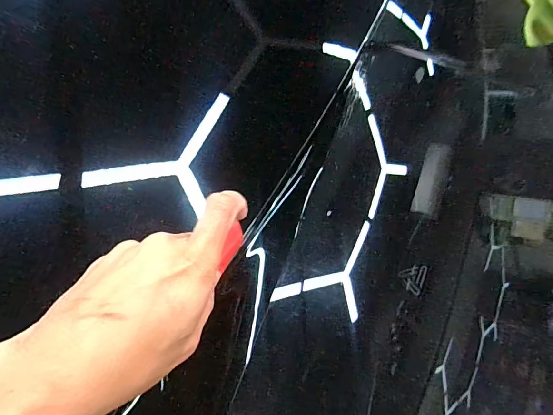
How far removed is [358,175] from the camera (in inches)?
36.79

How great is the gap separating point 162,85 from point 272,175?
33.4 cm

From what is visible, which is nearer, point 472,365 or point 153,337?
point 153,337

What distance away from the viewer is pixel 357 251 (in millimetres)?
880

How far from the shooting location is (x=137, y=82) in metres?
0.846

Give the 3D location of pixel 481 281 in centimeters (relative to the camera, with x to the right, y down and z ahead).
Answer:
(79.7, 28.4, 144.7)

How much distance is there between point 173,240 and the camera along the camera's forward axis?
8.23 inches

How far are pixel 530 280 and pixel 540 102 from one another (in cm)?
59.2

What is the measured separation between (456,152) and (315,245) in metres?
0.824

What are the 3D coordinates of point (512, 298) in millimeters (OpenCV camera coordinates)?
(841, 321, 1327)

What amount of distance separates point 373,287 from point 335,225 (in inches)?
24.28

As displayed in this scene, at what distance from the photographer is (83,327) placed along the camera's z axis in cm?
17.6

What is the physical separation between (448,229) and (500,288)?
10.75 inches

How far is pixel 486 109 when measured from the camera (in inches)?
50.23

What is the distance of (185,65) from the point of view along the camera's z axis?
2.862 feet

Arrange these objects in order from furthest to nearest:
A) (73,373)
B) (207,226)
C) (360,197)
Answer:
1. (360,197)
2. (207,226)
3. (73,373)

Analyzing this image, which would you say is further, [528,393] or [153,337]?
[528,393]

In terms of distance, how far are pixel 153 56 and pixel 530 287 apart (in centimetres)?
134.5

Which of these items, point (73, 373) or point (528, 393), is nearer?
point (73, 373)

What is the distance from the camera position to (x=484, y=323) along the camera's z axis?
1393 mm

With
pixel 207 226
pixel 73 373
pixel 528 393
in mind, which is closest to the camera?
pixel 73 373

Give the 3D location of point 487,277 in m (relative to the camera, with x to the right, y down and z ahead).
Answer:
(0.799, 0.263, 1.407)

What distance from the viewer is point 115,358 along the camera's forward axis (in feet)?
0.573
